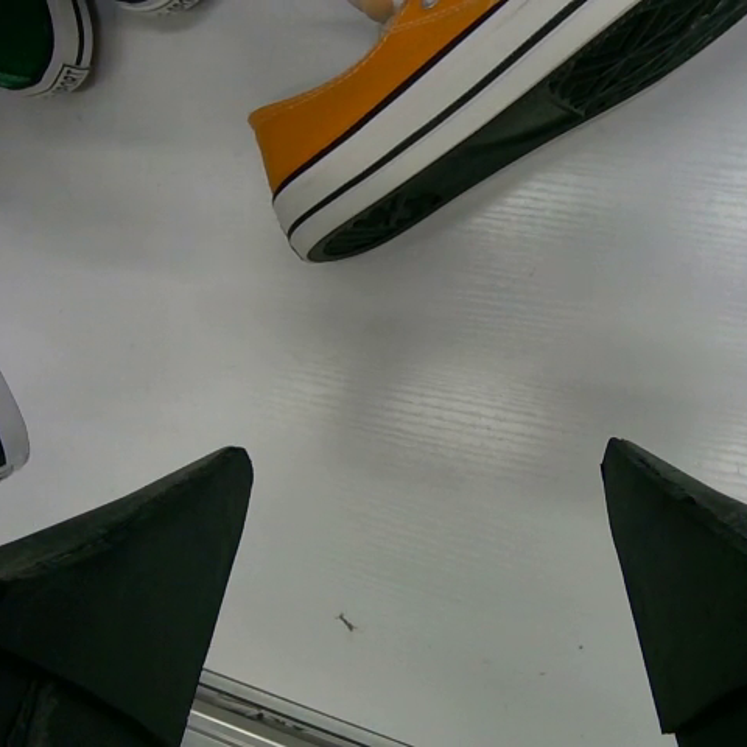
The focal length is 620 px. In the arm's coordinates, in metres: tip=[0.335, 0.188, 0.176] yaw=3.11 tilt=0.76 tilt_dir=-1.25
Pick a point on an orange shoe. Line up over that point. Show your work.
Orange shoe: at (459, 94)
Where the gripper would land: (535, 368)
Offset right in the image ≈ -0.010 m
Offset up in the image ≈ 0.100 m
Image right, in the arm's axes = (cos(yaw), sin(yaw)) = (cos(3.11), sin(3.11)) = (-1.000, 0.032)
Image up, in the arm's axes = (-sin(yaw), cos(yaw)) = (-0.032, -1.000)
Move = offset right * image right + offset up * image up = -0.010 * (-1.000, 0.032) + 0.100 * (-0.032, -1.000) = (0.007, -0.100) m
New position = tip + move = (0.335, 0.188) + (0.007, -0.100) = (0.342, 0.088) m
Length of the move = sqrt(0.007^2 + (-0.100)^2) = 0.100 m
Lined up to begin with (within 0.02 m)? 0.100 >= 0.02, so no
